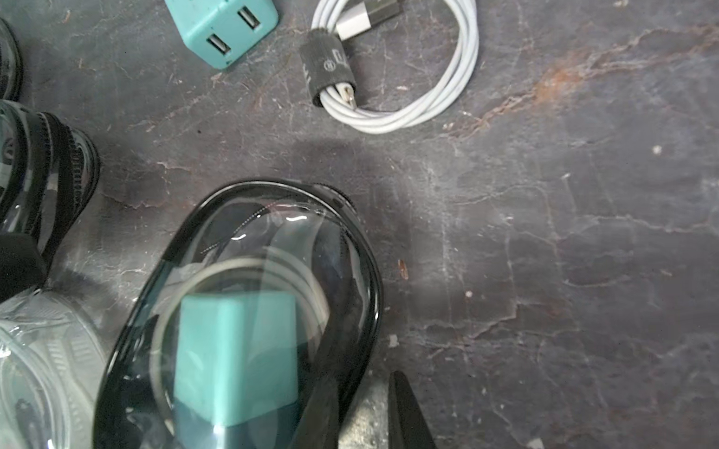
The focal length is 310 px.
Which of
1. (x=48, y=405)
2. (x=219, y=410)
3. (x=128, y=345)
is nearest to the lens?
(x=219, y=410)

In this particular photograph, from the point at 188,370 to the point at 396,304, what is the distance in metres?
0.071

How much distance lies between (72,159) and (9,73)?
108 millimetres

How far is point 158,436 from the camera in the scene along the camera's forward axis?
0.094 meters

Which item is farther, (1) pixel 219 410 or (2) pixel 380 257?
(2) pixel 380 257

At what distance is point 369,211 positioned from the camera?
0.126m

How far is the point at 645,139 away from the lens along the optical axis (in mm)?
100

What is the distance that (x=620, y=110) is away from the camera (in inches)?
4.04

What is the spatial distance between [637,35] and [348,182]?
4.29 inches

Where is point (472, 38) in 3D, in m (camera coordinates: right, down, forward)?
(0.040, -0.062, 0.111)

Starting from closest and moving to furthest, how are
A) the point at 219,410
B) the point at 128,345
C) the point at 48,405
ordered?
the point at 219,410 → the point at 128,345 → the point at 48,405

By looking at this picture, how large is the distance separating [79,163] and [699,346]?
0.273 metres

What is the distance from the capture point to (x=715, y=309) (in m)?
0.090

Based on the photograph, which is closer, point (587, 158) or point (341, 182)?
point (587, 158)

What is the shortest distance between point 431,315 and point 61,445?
157 mm

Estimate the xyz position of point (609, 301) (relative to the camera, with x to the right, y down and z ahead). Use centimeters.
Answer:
(7.9, 2.3, 9.8)

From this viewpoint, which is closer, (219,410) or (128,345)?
(219,410)

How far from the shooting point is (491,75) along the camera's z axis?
11.7 centimetres

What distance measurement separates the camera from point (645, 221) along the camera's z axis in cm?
9.7

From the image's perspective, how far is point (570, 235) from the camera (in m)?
0.103

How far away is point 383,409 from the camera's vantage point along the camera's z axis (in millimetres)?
116

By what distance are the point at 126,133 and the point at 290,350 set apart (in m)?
0.161

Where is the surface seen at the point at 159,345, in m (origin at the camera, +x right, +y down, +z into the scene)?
(-0.066, 0.037, 0.103)
